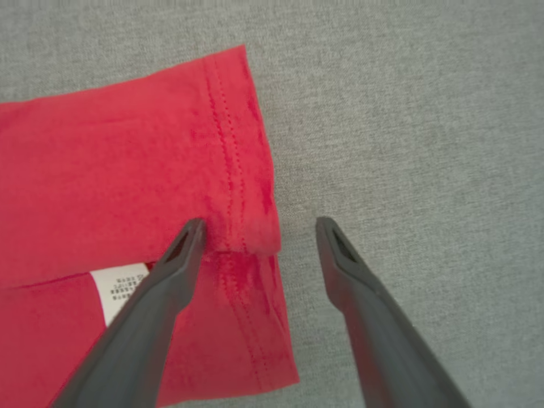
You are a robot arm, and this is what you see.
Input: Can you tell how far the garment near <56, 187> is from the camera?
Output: 104 millimetres
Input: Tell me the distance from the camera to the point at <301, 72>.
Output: 134 millimetres
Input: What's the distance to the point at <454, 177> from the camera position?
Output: 139 millimetres
